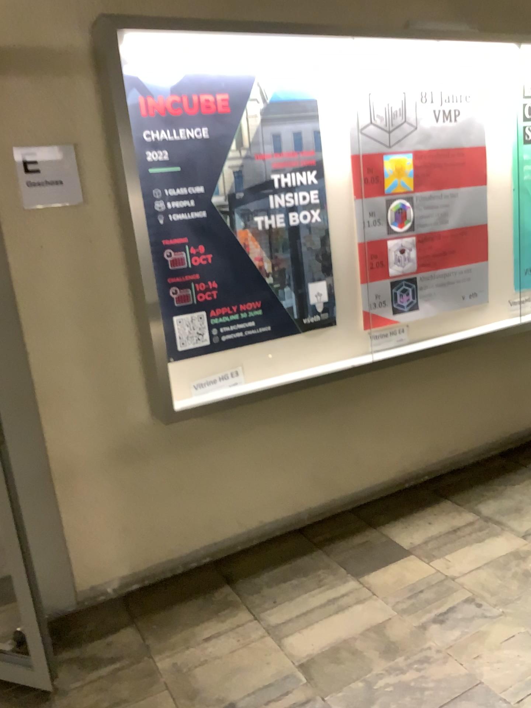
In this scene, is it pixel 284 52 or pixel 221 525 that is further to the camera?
pixel 221 525

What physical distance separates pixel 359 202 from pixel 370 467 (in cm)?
134

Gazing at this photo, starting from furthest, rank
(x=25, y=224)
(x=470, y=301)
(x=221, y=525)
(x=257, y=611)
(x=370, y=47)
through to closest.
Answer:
(x=470, y=301), (x=221, y=525), (x=370, y=47), (x=257, y=611), (x=25, y=224)

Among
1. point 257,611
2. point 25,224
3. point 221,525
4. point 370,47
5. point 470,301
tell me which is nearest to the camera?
point 25,224

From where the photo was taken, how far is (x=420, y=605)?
2248mm

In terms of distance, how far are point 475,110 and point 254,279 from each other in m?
1.48

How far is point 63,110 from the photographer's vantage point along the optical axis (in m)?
2.15

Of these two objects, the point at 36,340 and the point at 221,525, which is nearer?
the point at 36,340

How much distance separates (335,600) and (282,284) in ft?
4.33

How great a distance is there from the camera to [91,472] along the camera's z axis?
2.40m

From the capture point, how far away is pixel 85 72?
85.4 inches

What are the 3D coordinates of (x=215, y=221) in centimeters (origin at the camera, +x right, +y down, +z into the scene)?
(-20, -52, 245)

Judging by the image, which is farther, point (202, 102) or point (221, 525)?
point (221, 525)

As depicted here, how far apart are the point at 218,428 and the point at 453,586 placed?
115cm

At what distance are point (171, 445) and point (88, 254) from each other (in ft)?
2.85

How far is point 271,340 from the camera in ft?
8.69

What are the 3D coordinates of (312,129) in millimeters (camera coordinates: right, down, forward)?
(210, -939, 2578)

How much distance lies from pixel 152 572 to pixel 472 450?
192 centimetres

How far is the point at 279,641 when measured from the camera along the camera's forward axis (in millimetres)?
2135

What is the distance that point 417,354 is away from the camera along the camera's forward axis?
10.0 ft

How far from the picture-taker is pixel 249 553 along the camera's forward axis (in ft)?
8.87

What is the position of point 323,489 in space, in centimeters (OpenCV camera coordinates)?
(30, 71, 296)

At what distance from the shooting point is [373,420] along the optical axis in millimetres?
3043
